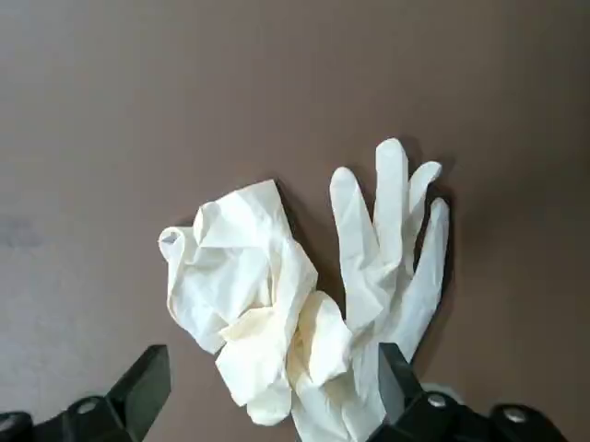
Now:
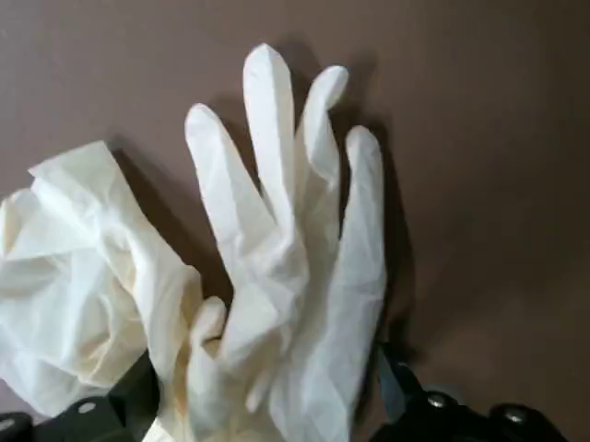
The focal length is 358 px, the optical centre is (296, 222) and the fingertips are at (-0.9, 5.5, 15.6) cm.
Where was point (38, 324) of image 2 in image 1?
[216, 290]
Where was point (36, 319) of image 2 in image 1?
[214, 287]
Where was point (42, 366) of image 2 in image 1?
[215, 317]
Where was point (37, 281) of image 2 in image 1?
[215, 263]
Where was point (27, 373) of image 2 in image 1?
[201, 320]
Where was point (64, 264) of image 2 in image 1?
[233, 255]
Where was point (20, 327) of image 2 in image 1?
[204, 290]
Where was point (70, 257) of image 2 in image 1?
[241, 251]
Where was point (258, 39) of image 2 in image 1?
[388, 133]
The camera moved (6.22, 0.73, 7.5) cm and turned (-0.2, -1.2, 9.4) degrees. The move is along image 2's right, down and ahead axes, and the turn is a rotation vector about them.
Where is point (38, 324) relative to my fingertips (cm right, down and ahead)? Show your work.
Match in image 1: (216, 290)
Lens distortion: small
Without the rotation = (216, 290) rotated by (0.2, 1.2, -9.4) degrees = (236, 300)
Disparity in x = 236 - 38 = 198 px
Pixels from centre = 236 - 296 = -60 px
Depth = (focal length · move right - pixels from centre · move ahead) / disparity = (358 · 6.22 - (-60) · 7.5) / 198 = (2226.76 - (-450)) / 198 = 2676.76 / 198 = 13.5 cm
Right of the camera = (x - centre x) · depth / focal length = (38 - 296) · 13.5 / 358 = -9.7 cm
Down from the camera = (y - centre y) · depth / focal length = (324 - 222) · 13.5 / 358 = 3.8 cm
Offset = (right, down, depth) - fingertips = (-9.7, 3.8, 13.5) - (-0.9, 5.5, 15.6) = (-8.8, -1.7, -2.1) cm
Would the fingertips close on that exact spot? no
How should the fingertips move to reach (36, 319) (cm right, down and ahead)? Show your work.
Match in image 1: (214, 287)
Lens distortion: small
Without the rotation = (214, 287) rotated by (0.2, 1.2, -9.4) degrees = (233, 297)
Disparity in x = 233 - 36 = 197 px
Pixels from centre = 233 - 296 = -63 px
Depth = (focal length · move right - pixels from centre · move ahead) / disparity = (358 · 6.22 - (-63) · 7.5) / 197 = (2226.76 - (-472.5)) / 197 = 2699.26 / 197 = 13.7 cm
Right of the camera ≈ -10.1 cm
Down from the camera ≈ 3.8 cm
Offset = (right, down, depth) - fingertips = (-10.1, 3.8, 13.7) - (-0.9, 5.5, 15.6) = (-9.2, -1.7, -1.9) cm
Would the fingertips close on that exact spot? no
